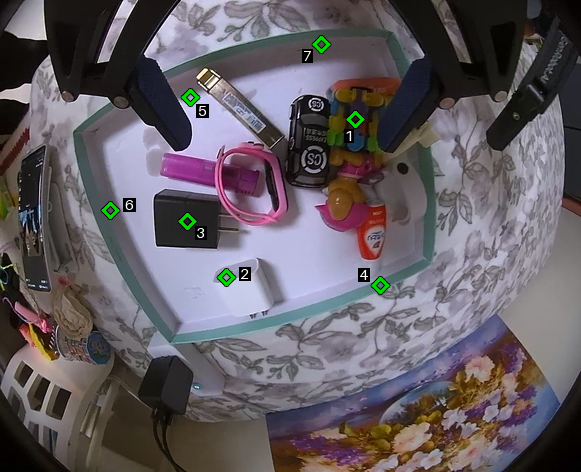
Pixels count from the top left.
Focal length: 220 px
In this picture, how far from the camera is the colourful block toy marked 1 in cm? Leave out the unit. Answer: 12.2
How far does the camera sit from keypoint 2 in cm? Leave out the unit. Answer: 17.5
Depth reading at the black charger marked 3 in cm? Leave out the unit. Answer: 15.1
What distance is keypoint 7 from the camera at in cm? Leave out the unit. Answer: 14.8
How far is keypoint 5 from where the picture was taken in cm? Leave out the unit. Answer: 14.9
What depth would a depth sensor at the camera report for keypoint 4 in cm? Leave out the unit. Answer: 19.6
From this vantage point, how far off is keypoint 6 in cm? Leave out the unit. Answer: 15.8
